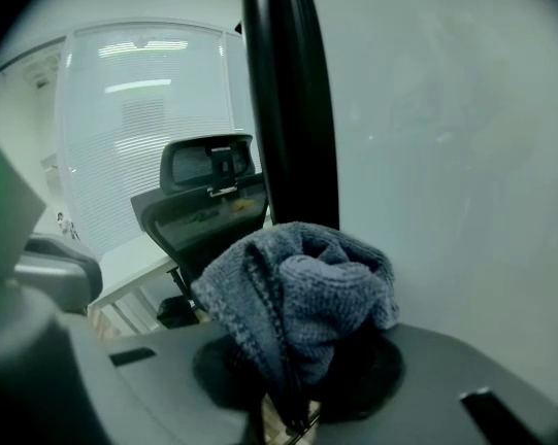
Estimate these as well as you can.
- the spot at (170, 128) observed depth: 94.5cm.
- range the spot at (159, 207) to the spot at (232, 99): 129.5cm.
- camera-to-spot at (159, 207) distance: 41.1cm.
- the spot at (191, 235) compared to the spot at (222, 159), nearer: The spot at (222, 159).
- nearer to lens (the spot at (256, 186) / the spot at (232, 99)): The spot at (256, 186).
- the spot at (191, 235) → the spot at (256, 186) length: 30.9cm.
